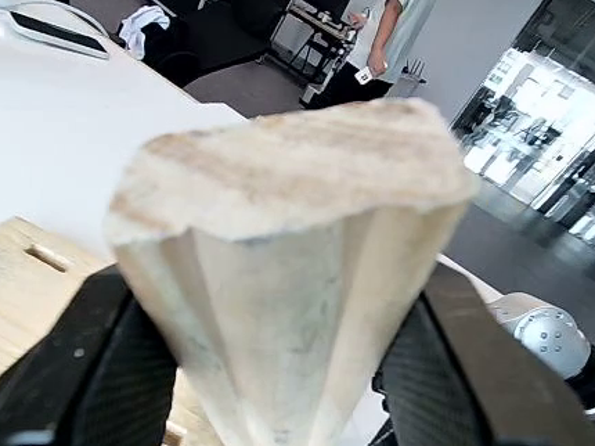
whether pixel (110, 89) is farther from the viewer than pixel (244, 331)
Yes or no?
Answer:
Yes
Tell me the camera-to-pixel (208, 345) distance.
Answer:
7.2 cm
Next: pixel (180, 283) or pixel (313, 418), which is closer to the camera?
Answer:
Pixel (180, 283)
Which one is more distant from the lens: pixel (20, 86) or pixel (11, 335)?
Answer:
Pixel (20, 86)
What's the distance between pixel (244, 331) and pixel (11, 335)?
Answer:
26.4 cm
